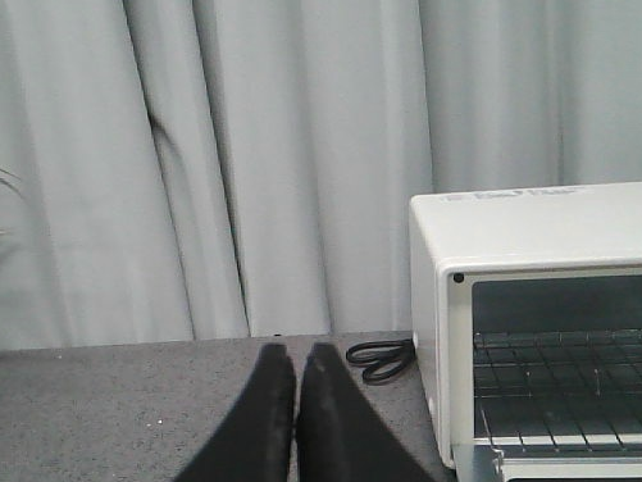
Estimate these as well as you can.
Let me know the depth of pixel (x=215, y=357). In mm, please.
780 mm
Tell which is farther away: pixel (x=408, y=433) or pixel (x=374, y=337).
pixel (x=374, y=337)
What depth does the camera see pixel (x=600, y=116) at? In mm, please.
736 mm
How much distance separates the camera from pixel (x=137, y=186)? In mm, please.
741 mm
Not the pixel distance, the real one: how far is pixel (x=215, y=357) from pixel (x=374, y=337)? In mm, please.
198 mm
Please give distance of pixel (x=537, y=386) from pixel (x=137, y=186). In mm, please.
483 mm
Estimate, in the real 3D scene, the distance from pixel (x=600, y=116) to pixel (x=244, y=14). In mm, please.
421 mm
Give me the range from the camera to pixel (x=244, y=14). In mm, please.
677 mm
